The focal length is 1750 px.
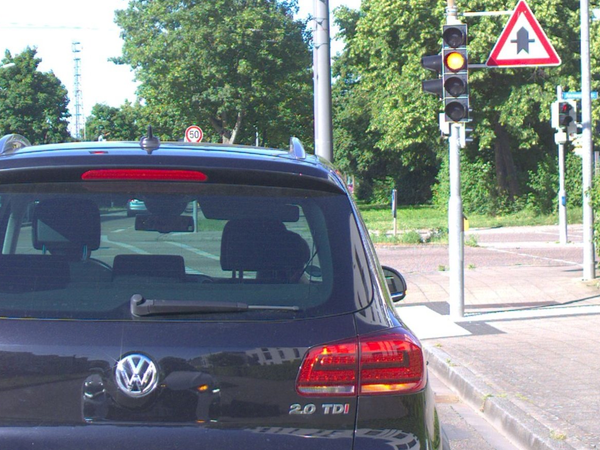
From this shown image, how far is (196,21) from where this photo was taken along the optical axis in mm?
66747

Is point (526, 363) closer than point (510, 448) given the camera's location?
No

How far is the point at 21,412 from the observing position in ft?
15.3

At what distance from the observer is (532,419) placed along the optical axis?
11.0 m

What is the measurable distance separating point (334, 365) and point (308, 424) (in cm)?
17

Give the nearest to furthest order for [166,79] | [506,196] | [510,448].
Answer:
[510,448], [506,196], [166,79]

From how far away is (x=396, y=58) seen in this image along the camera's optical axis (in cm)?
5172

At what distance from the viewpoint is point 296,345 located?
4.65m

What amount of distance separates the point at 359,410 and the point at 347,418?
0.13 ft

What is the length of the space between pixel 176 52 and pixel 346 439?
63269 mm

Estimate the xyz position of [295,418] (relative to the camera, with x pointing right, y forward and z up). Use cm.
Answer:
(-1, 468, -51)

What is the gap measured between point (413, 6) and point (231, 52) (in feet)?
64.2

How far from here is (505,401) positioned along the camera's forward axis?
1187 centimetres

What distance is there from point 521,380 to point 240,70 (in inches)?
2145

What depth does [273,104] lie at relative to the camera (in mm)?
69777

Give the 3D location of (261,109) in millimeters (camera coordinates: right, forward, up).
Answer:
(-1508, 68654, 4491)

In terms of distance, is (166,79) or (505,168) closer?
(505,168)

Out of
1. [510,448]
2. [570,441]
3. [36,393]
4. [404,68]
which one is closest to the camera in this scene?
[36,393]

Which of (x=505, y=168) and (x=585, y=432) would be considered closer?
(x=585, y=432)

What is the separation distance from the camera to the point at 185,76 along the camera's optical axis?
66865 mm

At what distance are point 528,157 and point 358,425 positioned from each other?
48.0 m

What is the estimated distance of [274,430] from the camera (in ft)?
15.3

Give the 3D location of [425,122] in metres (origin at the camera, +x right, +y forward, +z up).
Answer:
(3.49, 49.01, 2.83)
